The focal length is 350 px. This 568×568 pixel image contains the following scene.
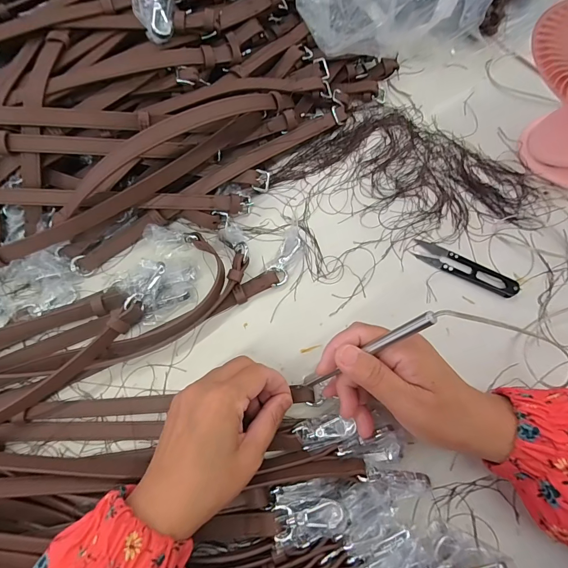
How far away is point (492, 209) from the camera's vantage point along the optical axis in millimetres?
360

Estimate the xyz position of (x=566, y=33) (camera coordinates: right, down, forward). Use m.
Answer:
(0.222, -0.197, 0.276)

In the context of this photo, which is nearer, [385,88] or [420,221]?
[420,221]

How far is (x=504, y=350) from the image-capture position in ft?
1.03

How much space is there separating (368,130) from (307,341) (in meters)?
0.25

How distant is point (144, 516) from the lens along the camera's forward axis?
21.9 centimetres

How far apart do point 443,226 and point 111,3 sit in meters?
0.40

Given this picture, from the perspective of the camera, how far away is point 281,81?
36.7cm

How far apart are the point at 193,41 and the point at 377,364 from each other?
356mm

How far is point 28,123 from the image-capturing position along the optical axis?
32.0 cm

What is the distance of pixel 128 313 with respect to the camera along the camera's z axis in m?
0.32

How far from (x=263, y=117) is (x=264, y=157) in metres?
0.04

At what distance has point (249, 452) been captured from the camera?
0.818 feet

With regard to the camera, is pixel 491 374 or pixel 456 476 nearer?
pixel 456 476

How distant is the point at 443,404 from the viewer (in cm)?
22.8

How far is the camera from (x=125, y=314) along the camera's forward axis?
0.31 metres

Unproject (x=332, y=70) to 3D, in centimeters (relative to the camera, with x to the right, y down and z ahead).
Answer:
(5.6, -24.6, 40.4)

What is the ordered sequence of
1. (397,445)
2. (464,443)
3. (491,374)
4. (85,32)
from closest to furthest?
(464,443)
(397,445)
(491,374)
(85,32)

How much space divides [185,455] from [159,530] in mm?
42

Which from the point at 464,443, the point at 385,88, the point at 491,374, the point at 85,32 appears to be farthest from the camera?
the point at 385,88

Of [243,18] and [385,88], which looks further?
[385,88]

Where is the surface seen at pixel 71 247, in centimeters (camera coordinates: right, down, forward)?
(-21.3, -3.6, 35.2)

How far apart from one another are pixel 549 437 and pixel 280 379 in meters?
0.19
